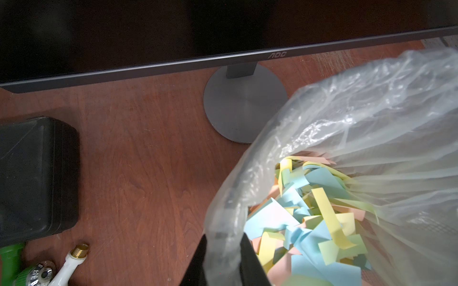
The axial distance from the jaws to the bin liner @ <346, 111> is 0.041 metres.
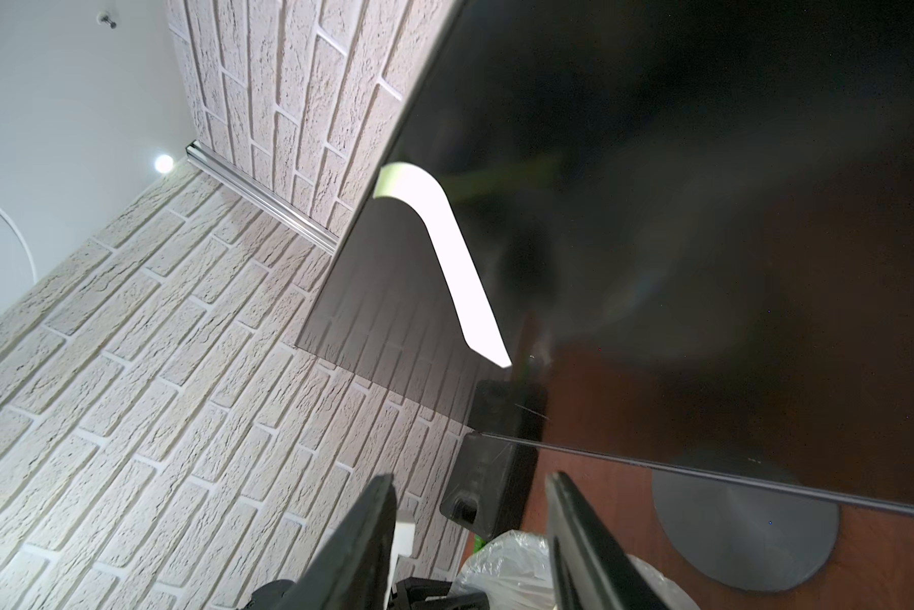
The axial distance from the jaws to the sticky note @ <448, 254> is 0.077 metres.
